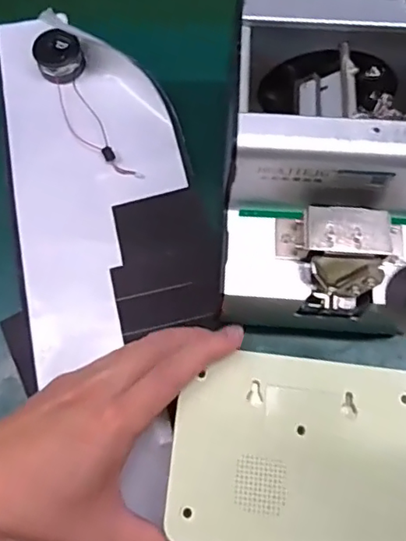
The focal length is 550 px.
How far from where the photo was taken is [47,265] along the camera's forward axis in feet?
1.297

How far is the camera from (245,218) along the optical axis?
32.7 cm

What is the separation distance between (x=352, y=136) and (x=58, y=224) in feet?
0.743

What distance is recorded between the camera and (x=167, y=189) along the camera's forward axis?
417 mm

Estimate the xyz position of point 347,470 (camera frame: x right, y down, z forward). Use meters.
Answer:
(0.077, 0.105, 0.318)

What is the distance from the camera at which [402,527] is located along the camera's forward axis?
31.1 cm

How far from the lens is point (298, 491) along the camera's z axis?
0.314 m

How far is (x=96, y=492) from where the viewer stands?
29.9 cm

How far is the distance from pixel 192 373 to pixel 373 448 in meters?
0.106

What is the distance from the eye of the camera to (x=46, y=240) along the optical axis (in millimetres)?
401

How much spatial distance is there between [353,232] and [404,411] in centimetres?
10.5

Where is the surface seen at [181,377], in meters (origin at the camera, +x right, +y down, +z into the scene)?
(-0.013, 0.057, 0.315)

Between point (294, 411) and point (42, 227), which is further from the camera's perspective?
point (42, 227)

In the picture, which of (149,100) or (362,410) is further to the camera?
(149,100)

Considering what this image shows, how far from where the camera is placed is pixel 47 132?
1.390ft

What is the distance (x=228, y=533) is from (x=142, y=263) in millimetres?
178

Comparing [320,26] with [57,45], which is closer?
[320,26]

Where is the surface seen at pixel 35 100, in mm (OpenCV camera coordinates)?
(-138, -140, 434)

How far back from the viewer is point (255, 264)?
0.322m

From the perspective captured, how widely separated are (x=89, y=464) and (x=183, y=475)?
0.052 metres

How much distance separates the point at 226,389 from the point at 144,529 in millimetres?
83
